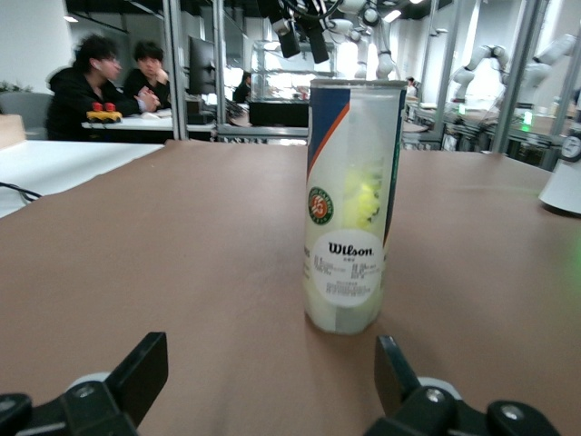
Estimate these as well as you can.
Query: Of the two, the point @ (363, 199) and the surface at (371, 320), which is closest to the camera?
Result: The point @ (363, 199)
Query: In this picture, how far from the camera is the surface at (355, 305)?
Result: Approximately 30.0 cm
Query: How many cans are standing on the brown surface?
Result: Just one
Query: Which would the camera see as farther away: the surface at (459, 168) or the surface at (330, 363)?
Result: The surface at (459, 168)
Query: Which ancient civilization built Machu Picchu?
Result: The Inca
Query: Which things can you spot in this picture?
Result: I can see a Wilson can, a brown tabletop, black gripper fingers, white robot arms, a monitor and some people in the background.
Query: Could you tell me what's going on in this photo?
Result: A clear Wilson-branded tube stands on a brown table in front of a gripper, with people and robot arms in a lab-like room behind it.
